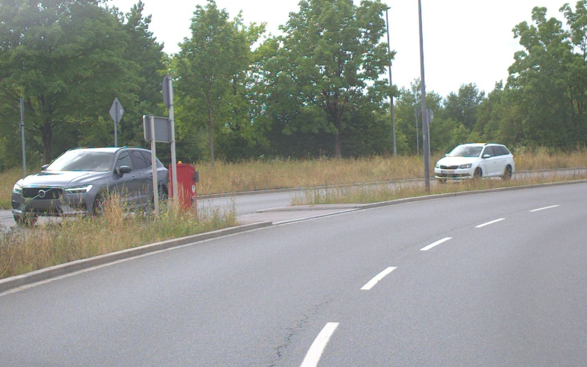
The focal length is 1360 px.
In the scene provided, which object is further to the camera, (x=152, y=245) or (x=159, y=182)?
(x=159, y=182)

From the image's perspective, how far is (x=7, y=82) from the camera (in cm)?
6368

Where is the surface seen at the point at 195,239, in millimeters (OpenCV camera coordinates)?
(-1566, 895, 21698)

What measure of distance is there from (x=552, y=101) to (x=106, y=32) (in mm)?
25573

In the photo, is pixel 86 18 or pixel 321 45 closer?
pixel 86 18

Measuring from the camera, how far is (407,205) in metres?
33.6

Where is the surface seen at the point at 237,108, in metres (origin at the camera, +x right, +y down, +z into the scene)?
(-2.84, -3.77, 68.48)

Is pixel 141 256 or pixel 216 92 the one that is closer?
pixel 141 256

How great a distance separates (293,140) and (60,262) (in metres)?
54.2

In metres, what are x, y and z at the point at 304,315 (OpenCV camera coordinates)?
(0.11, 1.25, 12.94)

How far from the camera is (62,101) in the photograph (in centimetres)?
6275

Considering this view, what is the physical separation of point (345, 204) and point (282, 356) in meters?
22.5

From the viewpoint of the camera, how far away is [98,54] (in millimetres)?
62485

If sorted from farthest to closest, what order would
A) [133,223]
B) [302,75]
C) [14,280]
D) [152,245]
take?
[302,75] → [133,223] → [152,245] → [14,280]

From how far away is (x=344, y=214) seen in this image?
30.1 m

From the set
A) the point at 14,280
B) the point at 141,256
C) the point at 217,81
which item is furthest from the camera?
the point at 217,81

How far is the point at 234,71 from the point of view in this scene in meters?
60.1

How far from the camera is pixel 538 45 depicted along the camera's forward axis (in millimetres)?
76840

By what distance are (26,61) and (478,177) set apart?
25.2 m

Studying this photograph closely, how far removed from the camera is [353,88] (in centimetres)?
6885

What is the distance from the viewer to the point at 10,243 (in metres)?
16.2

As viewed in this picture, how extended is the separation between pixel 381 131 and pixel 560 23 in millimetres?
12860

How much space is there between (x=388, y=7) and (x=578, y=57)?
11.5m
